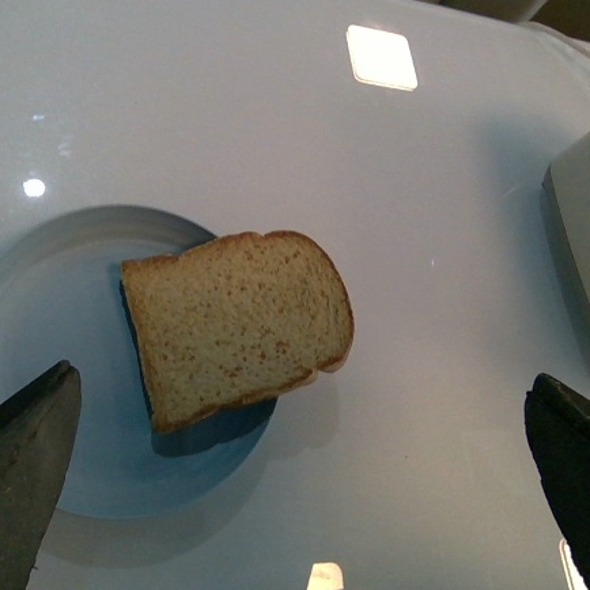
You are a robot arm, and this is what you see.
From this vantage point, how far off is the bread? In cm, please. About 34.6 centimeters
For a two-finger grasp, how wide is the bread? In cm, please. About 14.0 centimeters
What is the direct line distance between the plate at (36,325) and the glossy white worktop at (226,89)? In cm, please. About 27.2 centimeters
